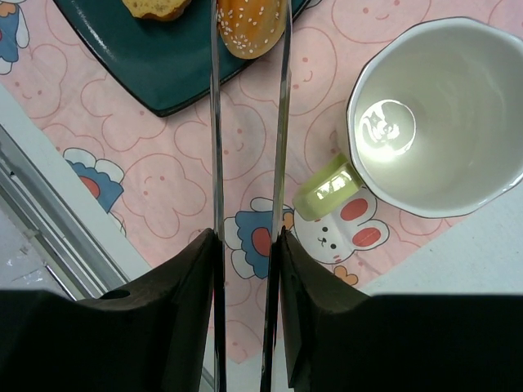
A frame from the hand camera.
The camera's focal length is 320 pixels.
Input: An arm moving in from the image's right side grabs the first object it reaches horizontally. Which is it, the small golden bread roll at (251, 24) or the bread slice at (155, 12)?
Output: the small golden bread roll
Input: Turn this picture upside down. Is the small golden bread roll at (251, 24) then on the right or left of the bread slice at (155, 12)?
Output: left
